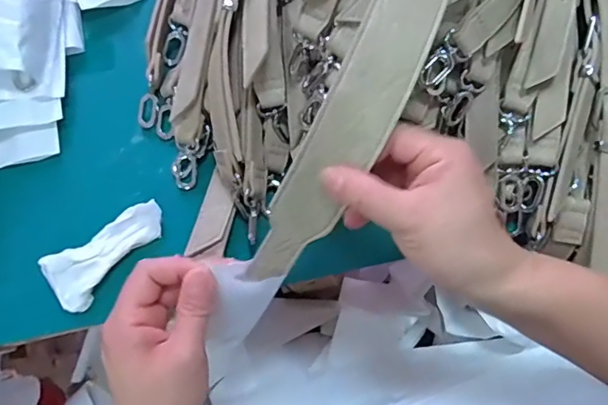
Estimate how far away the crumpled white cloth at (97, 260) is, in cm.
38.9
